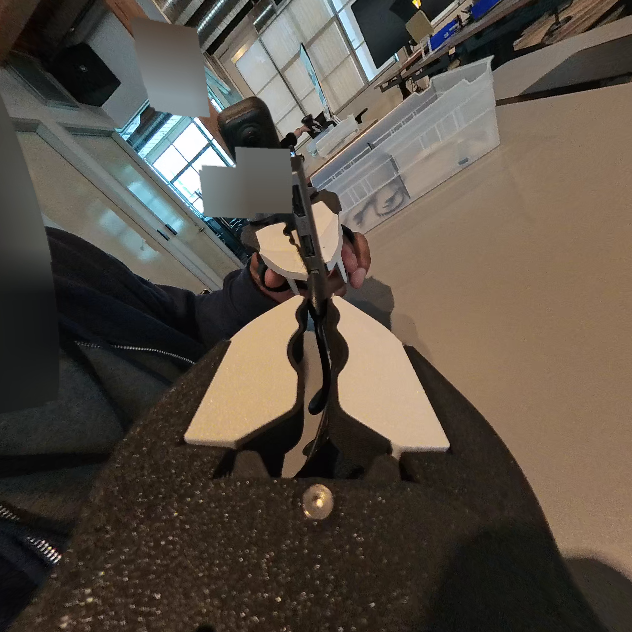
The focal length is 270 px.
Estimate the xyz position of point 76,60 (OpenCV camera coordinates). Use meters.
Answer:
(-2.675, -2.855, 2.966)

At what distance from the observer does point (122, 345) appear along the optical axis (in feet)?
0.885

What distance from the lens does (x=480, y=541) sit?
0.046m

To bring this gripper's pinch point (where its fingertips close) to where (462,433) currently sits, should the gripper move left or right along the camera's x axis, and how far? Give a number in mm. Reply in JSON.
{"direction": "right", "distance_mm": 37}

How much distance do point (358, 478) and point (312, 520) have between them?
152 millimetres

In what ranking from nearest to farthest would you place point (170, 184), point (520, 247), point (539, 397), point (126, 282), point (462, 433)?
point (462, 433) → point (539, 397) → point (520, 247) → point (126, 282) → point (170, 184)

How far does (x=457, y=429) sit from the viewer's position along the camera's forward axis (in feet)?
0.224

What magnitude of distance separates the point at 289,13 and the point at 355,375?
24.374 feet

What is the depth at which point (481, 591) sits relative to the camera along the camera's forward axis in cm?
4.1

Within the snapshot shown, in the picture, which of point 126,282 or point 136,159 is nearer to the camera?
point 126,282

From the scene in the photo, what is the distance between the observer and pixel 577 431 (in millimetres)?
130

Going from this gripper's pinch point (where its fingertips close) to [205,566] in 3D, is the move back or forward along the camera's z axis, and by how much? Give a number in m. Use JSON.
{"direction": "back", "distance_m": 0.103}

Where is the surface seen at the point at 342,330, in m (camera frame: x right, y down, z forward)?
(0.010, 0.006, 0.102)

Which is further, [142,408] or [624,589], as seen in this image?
[142,408]

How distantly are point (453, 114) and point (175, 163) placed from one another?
5.318m

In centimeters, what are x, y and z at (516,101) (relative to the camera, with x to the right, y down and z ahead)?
(35.1, -37.6, 46.4)

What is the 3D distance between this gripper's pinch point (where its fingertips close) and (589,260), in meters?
0.196

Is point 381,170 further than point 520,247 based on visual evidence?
Yes

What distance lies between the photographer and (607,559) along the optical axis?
0.333 ft

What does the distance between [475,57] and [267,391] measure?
11.685 feet

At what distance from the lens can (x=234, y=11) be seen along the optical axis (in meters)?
3.956

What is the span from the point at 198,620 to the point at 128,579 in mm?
13

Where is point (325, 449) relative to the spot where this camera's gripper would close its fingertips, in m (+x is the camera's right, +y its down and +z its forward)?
(0.007, 0.113, 0.064)

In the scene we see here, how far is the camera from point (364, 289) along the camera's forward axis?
1.104 ft

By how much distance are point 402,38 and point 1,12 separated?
4874 mm

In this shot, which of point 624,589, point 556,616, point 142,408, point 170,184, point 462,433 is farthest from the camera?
point 170,184

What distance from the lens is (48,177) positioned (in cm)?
228.3
